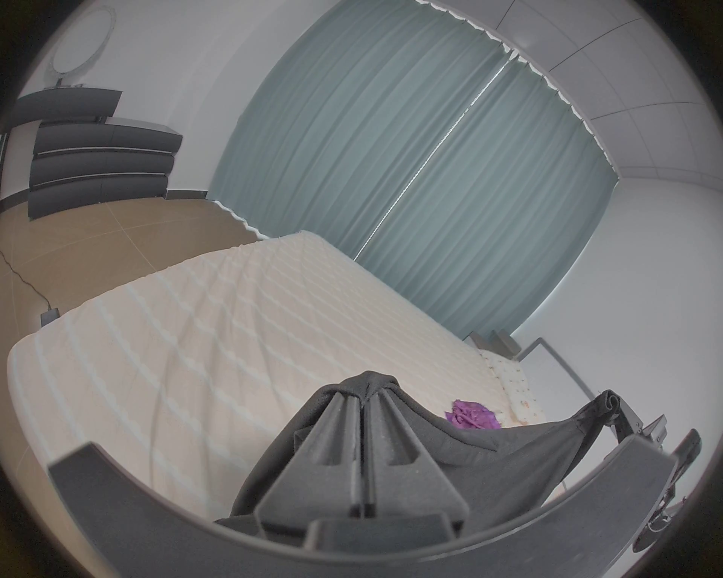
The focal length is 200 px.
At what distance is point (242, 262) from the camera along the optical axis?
0.553 meters

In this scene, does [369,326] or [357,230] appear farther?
[357,230]

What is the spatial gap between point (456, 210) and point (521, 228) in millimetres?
615

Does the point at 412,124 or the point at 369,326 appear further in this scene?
the point at 412,124

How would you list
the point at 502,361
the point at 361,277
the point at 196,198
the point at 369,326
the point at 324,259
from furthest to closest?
the point at 196,198, the point at 502,361, the point at 361,277, the point at 324,259, the point at 369,326

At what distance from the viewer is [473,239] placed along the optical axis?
1.404 metres

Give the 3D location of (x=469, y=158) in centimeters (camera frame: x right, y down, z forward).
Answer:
(81.6, -98.2, 118.6)

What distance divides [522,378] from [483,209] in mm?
1359

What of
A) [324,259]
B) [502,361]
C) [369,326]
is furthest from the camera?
[502,361]

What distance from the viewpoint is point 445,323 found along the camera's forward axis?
5.611 feet

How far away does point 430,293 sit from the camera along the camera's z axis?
1618 mm

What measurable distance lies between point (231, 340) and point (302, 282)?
379 mm

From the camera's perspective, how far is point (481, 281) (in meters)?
1.519

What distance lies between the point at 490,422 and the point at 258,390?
2.410 feet

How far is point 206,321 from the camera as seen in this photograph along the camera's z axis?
337 mm

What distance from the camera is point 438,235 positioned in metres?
1.437

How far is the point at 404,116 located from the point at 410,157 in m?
0.340

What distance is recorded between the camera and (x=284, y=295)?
1.870 ft

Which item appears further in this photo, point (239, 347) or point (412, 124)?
point (412, 124)

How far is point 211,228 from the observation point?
1297mm

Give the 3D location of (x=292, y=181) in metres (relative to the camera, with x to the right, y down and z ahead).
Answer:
(-0.573, -0.891, 1.449)

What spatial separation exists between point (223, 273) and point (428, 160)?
4.866 feet

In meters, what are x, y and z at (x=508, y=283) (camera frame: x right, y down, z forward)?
(1.314, -0.042, 1.492)
